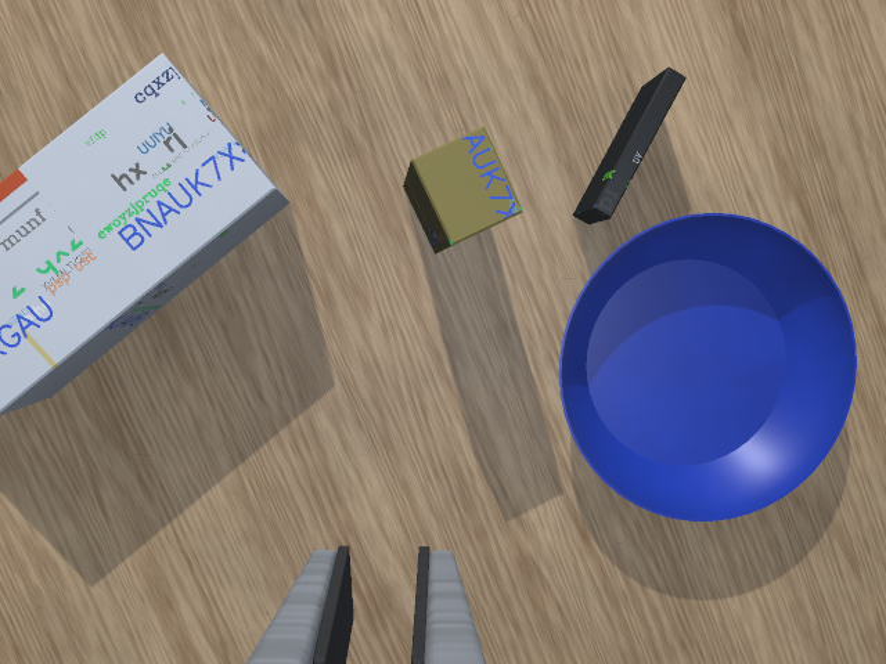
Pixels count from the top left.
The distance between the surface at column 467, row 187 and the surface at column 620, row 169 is 7.9 cm.
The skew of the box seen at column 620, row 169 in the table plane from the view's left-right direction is 62°.
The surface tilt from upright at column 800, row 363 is 45°.
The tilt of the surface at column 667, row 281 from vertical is 90°.
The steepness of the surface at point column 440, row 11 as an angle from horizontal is 0°.
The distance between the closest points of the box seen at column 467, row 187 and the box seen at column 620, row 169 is 3.7 cm.
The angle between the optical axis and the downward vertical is 7°.
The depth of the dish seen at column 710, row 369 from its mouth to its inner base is 2.3 cm.
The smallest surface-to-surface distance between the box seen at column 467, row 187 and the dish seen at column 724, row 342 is 4.3 cm.
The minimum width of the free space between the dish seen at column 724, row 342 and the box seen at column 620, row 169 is 1.2 cm.
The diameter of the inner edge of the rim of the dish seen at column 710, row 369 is 13.1 cm.
